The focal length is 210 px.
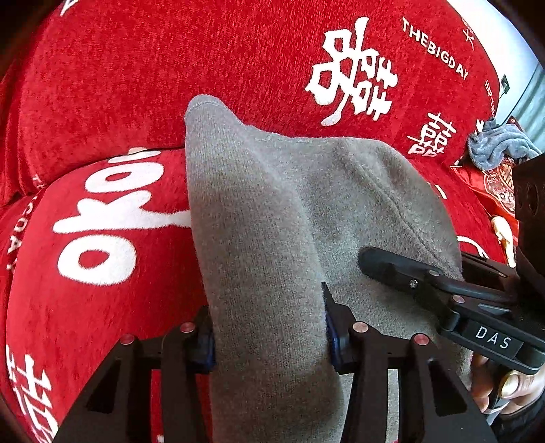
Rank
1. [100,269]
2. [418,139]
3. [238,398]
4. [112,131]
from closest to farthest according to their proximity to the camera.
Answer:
[238,398]
[100,269]
[112,131]
[418,139]

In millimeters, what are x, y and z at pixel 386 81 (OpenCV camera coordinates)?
(198, -268, 263)

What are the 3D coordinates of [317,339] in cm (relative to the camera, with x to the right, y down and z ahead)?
(1.8, 4.5, 7.9)

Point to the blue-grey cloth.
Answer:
[497,143]

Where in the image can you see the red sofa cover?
(102, 85)

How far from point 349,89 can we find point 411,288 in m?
0.300

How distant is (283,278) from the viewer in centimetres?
9.2

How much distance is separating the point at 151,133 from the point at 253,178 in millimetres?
231

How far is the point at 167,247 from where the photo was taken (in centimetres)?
18.8

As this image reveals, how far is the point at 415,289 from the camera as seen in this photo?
0.094 metres

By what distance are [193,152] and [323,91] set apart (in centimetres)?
23.5

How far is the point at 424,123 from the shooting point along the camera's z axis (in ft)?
1.184

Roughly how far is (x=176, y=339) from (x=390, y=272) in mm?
115

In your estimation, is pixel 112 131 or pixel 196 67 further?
pixel 112 131

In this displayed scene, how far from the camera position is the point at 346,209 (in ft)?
0.486

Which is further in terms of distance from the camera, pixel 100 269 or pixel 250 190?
pixel 100 269

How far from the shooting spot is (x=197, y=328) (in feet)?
0.252

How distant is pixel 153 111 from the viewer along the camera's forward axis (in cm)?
20.7

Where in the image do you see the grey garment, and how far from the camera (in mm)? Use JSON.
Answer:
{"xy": [273, 239], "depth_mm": 101}

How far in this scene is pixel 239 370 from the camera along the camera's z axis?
0.223 feet
